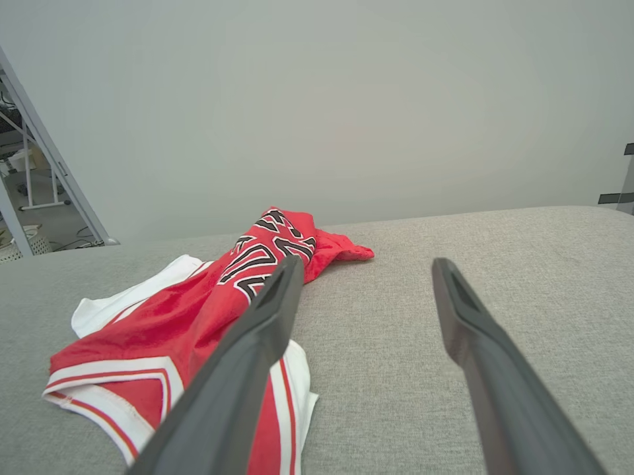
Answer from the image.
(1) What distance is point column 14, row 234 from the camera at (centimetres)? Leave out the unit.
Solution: 118.1
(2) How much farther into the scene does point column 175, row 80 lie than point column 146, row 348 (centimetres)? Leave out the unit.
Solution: 33.1
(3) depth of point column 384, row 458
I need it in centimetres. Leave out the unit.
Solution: 18.8
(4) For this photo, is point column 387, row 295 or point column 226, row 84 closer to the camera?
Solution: point column 387, row 295
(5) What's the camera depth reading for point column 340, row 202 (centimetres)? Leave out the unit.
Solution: 67.3
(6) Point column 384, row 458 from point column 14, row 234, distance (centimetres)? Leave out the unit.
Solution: 146.3
